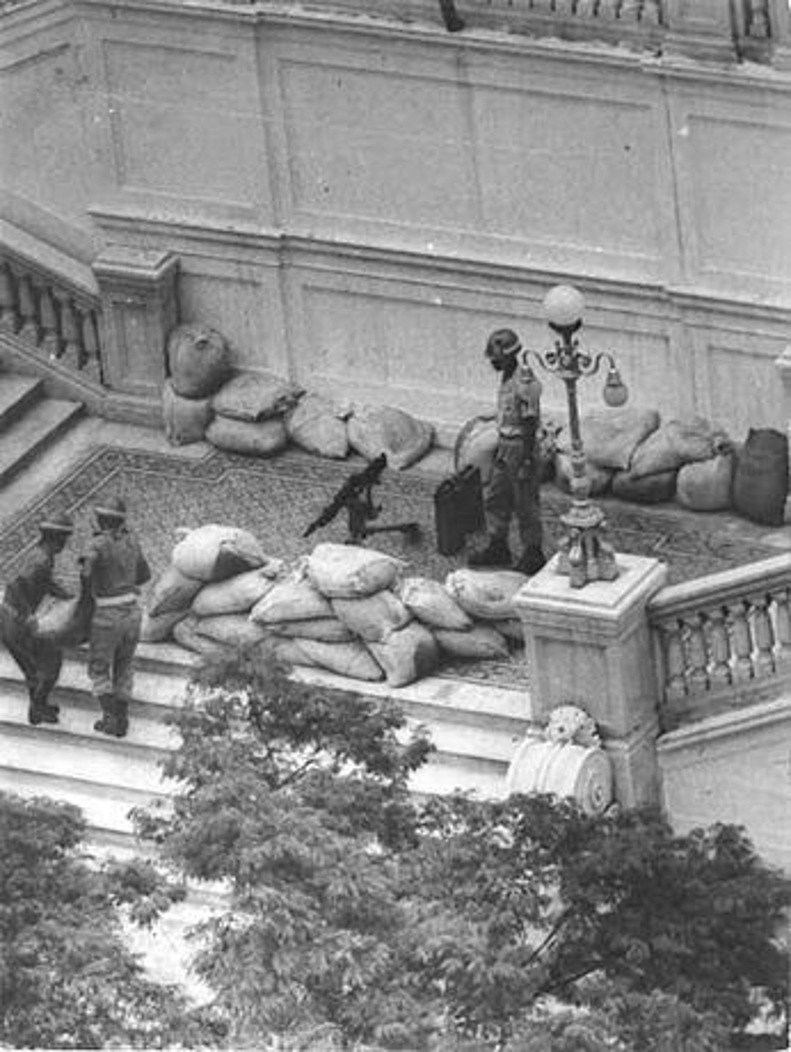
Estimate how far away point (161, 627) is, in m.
41.188
